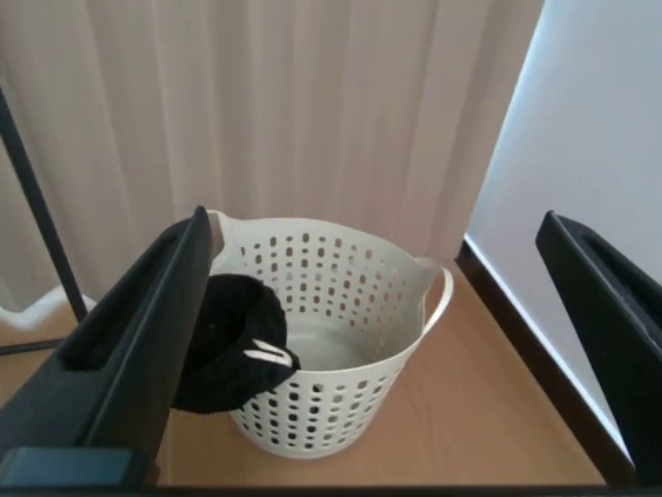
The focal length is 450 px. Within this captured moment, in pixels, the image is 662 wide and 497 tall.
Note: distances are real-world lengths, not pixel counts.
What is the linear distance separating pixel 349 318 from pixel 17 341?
75.4cm

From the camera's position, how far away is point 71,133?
0.85 metres

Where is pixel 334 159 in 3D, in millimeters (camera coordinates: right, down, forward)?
(10, -203, 1020)

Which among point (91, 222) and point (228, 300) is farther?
point (91, 222)

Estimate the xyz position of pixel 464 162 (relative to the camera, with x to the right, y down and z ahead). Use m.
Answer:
(0.335, -0.216, 1.111)

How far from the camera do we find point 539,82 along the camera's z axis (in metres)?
0.94

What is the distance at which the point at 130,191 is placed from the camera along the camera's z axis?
99.6 cm

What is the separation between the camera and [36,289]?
1066 mm

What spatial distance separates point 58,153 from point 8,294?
384 millimetres

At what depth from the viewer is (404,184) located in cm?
112.1

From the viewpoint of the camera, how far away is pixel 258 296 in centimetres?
70.7

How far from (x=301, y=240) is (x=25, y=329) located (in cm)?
68.6

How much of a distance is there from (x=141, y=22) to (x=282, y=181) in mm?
408

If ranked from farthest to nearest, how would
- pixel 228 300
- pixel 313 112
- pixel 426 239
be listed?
pixel 426 239 → pixel 313 112 → pixel 228 300

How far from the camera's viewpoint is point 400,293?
870mm

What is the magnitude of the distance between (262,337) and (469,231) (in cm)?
84.9

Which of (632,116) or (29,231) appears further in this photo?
(29,231)

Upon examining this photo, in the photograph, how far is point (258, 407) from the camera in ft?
2.42

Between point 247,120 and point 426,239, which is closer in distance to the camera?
point 247,120

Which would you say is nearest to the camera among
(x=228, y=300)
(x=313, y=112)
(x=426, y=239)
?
(x=228, y=300)

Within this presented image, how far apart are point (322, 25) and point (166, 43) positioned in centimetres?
27.7

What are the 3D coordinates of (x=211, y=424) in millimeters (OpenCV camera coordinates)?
(-236, 350, 895)

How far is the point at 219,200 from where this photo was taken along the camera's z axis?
1.04 meters
